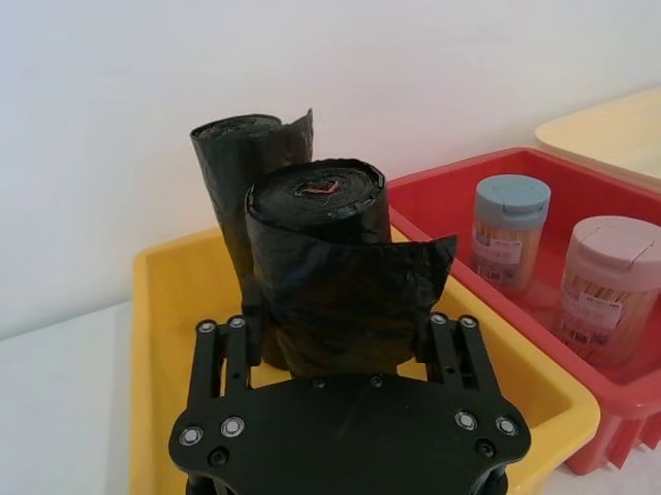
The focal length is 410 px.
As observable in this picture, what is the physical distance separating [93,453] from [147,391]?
98 millimetres

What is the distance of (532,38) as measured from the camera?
1.401ft

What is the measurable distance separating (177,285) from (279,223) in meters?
0.21

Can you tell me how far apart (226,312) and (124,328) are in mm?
87

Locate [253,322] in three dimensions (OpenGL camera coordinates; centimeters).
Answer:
(-2.8, -2.6, -14.9)

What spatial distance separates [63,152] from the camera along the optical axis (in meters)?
0.30

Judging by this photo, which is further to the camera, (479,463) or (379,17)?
(379,17)

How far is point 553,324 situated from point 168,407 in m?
0.25

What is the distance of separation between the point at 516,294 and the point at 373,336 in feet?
0.69

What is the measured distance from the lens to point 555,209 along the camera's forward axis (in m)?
0.36

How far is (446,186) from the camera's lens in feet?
1.21

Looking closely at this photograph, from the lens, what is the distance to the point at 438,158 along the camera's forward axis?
443 mm

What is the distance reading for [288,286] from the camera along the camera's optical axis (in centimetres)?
13.9

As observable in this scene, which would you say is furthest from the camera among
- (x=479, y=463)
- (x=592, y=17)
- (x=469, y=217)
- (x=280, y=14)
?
(x=592, y=17)

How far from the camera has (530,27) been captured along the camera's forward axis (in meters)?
0.42

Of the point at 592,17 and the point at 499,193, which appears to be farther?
the point at 592,17

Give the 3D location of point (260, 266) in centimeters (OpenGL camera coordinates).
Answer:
(-2.5, -0.5, -14.3)

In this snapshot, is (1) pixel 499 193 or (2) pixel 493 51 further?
(2) pixel 493 51

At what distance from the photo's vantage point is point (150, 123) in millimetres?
315

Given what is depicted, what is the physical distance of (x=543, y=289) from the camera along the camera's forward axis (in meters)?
0.32

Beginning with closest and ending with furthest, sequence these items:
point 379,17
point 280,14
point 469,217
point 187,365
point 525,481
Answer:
point 525,481, point 187,365, point 280,14, point 379,17, point 469,217

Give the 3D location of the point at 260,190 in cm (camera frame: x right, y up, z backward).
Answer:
(-2.5, 2.2, -14.3)

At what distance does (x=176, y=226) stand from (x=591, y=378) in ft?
1.06
